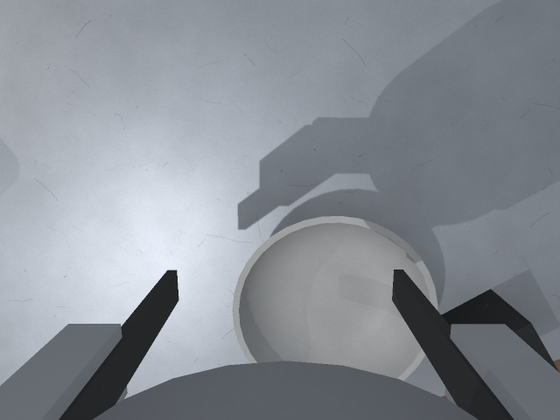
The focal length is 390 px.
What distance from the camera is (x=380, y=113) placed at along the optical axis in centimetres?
18.0

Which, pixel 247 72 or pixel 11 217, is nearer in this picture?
pixel 247 72

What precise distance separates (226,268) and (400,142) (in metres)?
0.106

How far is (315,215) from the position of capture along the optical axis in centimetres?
19.1

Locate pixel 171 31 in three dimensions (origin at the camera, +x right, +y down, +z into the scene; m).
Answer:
(-0.049, -0.081, 0.177)

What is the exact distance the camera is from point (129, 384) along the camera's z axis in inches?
8.52

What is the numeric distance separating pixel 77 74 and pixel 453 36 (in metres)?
0.173

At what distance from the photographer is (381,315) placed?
194mm

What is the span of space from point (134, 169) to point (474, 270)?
0.176 m

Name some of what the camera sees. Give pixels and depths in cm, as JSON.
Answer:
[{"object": "bowl", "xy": [330, 297], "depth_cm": 19.5}]

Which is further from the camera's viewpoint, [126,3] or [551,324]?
[551,324]

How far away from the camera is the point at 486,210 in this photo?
186 mm

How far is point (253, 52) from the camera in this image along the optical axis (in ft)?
0.581

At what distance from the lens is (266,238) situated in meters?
0.195

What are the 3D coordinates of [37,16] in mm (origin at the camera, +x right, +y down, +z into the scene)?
(-112, -89, 179)

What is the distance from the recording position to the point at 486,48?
0.563 feet
